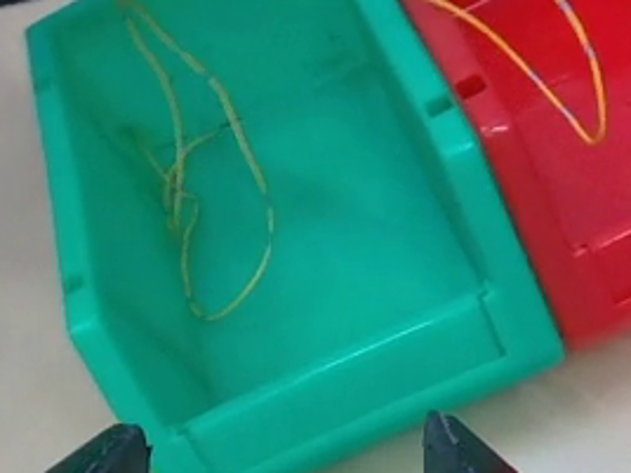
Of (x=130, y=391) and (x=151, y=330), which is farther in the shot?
(x=151, y=330)

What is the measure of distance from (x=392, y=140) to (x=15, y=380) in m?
0.169

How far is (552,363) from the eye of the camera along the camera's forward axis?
25.3cm

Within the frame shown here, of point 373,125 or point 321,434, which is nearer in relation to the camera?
point 321,434

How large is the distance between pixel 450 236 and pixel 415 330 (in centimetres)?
7.2

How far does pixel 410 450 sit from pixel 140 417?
85 mm

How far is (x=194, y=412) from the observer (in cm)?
28.1

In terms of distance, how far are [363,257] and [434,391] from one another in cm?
8.1

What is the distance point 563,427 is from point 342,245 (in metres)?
0.103

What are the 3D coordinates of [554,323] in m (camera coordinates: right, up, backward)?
(0.065, -0.024, -0.250)

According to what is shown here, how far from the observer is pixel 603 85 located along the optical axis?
0.329m

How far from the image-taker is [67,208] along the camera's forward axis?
274 mm

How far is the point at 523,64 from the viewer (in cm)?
34.6

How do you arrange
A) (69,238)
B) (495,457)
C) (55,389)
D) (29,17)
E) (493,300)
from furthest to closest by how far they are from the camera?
(29,17), (55,389), (69,238), (493,300), (495,457)

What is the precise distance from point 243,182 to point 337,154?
0.038m

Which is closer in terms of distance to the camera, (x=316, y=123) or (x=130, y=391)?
(x=130, y=391)

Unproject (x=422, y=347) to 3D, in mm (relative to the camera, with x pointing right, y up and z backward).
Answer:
(29, -30, -250)

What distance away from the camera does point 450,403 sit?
0.834ft

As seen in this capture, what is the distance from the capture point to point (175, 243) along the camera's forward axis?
356mm

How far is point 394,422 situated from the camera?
0.254 m

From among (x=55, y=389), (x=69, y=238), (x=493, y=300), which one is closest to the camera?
(x=493, y=300)

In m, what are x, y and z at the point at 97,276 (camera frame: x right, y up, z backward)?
(-0.060, -0.011, -0.259)

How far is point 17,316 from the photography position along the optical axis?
1.220ft
